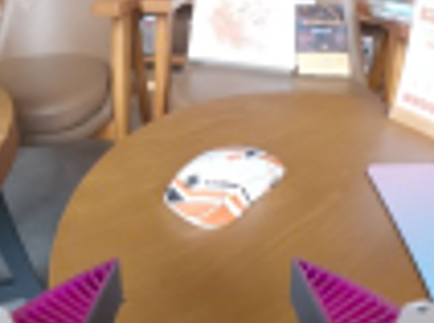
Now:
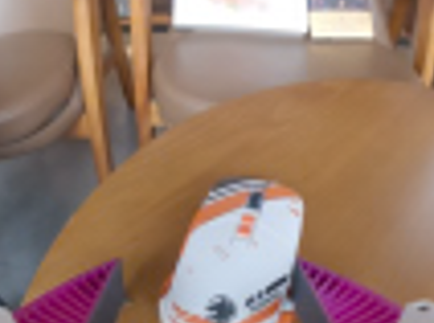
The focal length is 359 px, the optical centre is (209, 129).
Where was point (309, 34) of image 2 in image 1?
[296, 71]
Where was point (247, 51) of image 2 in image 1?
[244, 80]
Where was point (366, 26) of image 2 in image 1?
[343, 65]
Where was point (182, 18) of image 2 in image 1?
[195, 53]
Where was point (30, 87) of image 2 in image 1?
[74, 93]
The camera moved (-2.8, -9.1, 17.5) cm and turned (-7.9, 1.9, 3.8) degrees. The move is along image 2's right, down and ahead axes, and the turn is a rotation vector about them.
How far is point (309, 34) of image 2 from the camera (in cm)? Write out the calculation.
In image 1: (296, 71)
Lens distortion: too large to triangulate
Estimated depth ≈ 73.3 cm
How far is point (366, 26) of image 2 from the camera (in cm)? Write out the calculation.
In image 1: (343, 65)
Lens distortion: too large to triangulate
Estimated depth ≈ 72.0 cm
